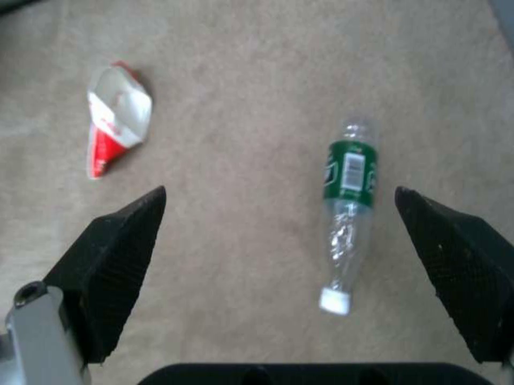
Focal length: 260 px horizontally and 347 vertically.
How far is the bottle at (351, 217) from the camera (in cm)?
28.8
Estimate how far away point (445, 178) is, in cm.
33.1
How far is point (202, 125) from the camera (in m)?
0.45
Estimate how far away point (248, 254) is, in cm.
36.7
